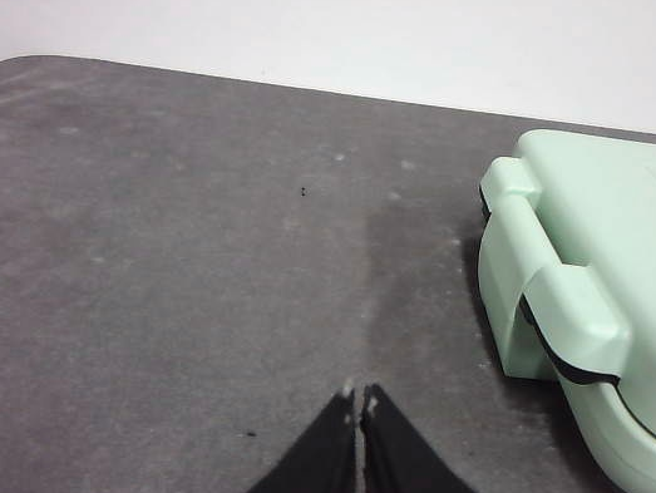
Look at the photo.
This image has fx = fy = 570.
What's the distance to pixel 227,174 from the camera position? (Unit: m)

It's roughly 0.471 metres from the lens.

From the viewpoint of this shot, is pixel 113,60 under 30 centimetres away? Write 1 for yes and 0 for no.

0

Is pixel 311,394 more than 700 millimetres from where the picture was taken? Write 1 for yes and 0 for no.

0

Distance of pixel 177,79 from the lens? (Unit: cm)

Estimated at 67.1 centimetres.

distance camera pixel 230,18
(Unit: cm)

Around 65.7 centimetres.

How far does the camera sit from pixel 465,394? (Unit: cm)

About 28.5 centimetres.

